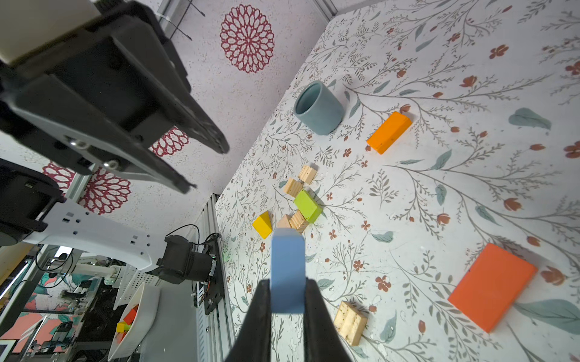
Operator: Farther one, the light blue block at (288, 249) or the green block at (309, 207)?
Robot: the green block
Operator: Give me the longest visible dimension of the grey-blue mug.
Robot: around 10.1 cm
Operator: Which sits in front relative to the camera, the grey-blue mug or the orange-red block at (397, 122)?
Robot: the orange-red block
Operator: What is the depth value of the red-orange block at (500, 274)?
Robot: around 16.1 cm
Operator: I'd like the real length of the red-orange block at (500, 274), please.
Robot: around 5.8 cm
